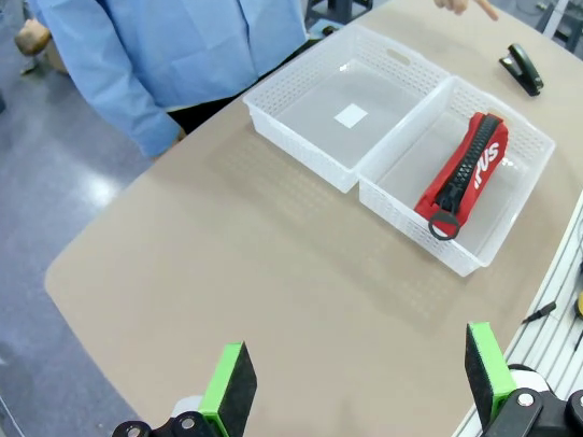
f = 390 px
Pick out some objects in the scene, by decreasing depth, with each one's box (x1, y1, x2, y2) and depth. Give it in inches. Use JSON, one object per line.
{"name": "black stapler", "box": [499, 43, 543, 96], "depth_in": 28.3}
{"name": "white plastic basket", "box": [243, 25, 449, 192], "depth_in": 26.0}
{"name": "white plastic basket", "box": [359, 77, 555, 277], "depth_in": 23.7}
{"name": "red pencil case", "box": [415, 112, 508, 240], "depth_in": 19.2}

